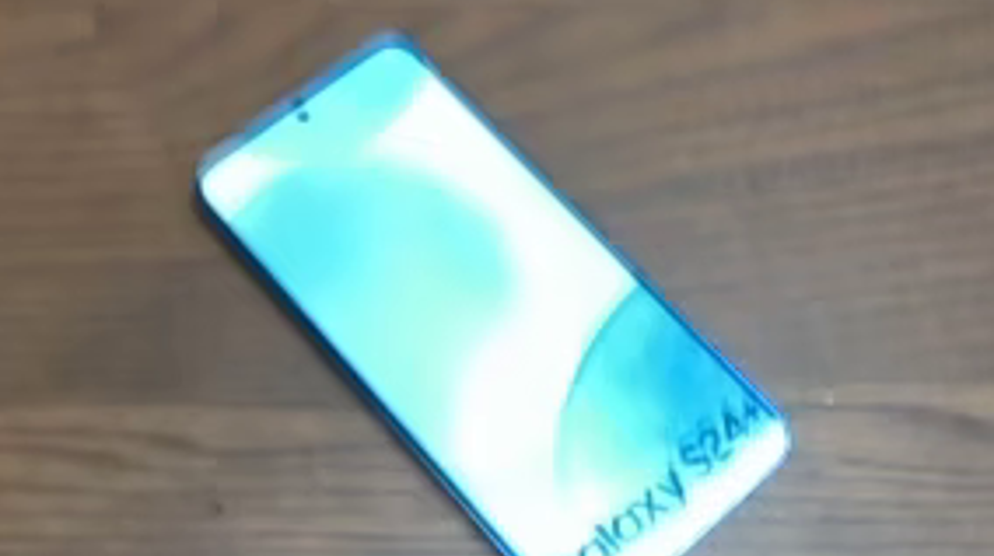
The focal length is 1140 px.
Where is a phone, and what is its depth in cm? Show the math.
Position in the image: (600, 438)
Edges: (291, 98), (693, 541)
Size in the image = √((693 - 291)² + (541 - 98)²) = 598 px
True size ≈ 15.8 cm
Depth = focal length × true size / size in the image = 1140 × 15.8 / 598 = 30.1 cm
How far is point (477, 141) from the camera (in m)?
0.307
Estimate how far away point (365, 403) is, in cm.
29.0
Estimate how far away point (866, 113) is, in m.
0.323
